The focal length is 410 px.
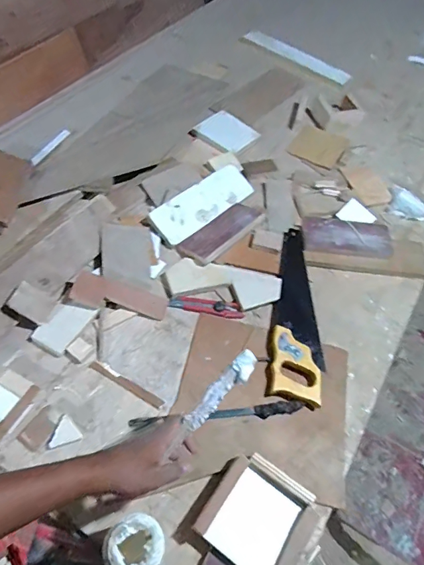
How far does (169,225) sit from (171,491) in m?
0.544

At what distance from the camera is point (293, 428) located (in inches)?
29.49

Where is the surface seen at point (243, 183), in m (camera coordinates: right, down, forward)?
(0.078, -0.247, 1.033)

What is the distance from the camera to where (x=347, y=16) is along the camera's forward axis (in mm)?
1611

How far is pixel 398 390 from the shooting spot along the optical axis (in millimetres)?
1414

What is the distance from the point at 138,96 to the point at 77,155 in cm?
28.5

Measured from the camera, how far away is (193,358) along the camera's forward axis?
0.796 metres

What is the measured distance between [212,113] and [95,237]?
0.579 m

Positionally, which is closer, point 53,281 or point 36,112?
point 53,281

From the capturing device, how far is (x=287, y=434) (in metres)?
0.743

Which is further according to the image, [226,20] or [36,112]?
[226,20]

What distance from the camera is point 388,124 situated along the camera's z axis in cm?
126.2

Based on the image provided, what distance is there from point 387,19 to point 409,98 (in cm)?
47.0

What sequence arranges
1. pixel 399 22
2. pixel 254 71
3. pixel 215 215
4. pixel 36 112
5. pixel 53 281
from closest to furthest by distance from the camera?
pixel 53 281 < pixel 215 215 < pixel 36 112 < pixel 254 71 < pixel 399 22

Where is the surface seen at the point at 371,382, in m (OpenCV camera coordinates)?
(0.313, 0.195, 0.812)

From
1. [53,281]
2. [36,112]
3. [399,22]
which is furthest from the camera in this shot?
[399,22]

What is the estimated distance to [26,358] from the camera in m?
0.755

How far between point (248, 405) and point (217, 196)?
499mm

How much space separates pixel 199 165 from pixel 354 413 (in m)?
0.694

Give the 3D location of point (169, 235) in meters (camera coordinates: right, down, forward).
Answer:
(-0.096, -0.106, 0.943)

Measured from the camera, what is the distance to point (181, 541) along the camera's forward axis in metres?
0.638

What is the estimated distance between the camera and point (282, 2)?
161.1cm

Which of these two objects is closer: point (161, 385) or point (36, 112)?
point (161, 385)
